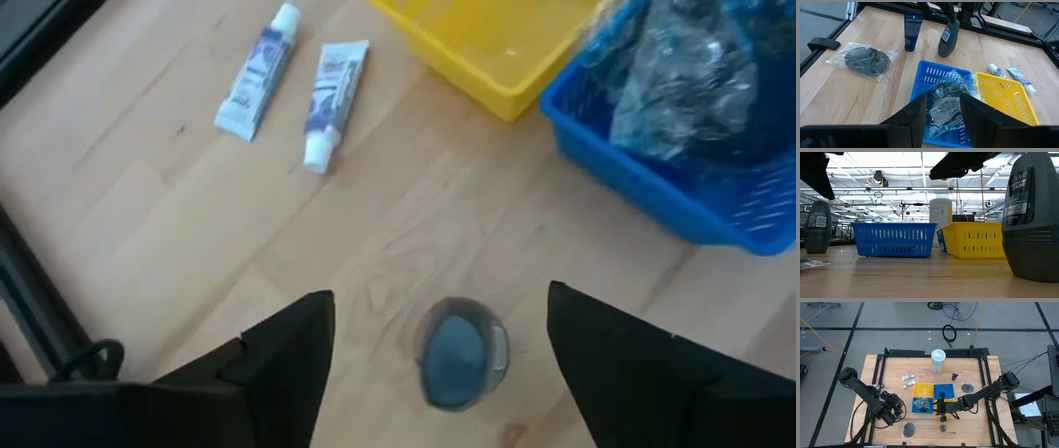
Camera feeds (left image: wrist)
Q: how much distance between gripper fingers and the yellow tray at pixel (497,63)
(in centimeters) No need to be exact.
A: 20 centimeters.
